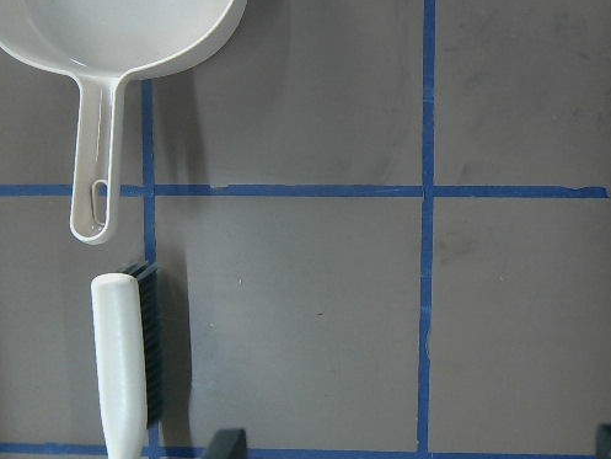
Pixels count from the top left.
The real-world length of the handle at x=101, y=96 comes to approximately 125 millimeters.
